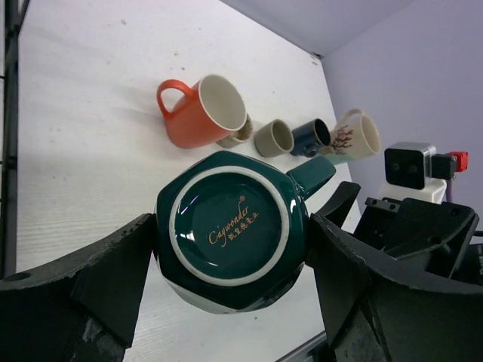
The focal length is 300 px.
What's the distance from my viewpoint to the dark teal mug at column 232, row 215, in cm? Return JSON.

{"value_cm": 11.6}

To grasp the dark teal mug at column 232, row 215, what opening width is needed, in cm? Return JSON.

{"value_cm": 5.8}

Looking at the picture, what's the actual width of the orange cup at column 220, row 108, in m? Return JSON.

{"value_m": 0.080}

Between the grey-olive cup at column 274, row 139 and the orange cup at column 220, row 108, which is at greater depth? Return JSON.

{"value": "grey-olive cup"}

